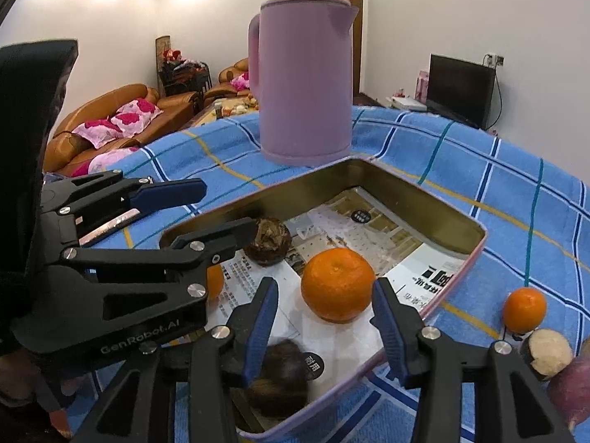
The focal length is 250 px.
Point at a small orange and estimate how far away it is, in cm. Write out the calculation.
Position in the image: (337, 280)
Opposite edges: (311, 258), (363, 310)
Size in pixels = sqrt((363 - 311)^2 + (310 - 258)^2) = 74 px
Physical size ≈ 4.5 cm
Distance = focal length * physical size / size in pixels = 250 * 4.5 / 74 = 15.2 cm
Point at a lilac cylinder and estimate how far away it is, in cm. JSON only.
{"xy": [300, 40], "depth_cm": 23.7}
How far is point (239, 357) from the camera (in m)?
0.068
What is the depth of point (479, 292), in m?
0.171
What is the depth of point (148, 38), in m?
2.551
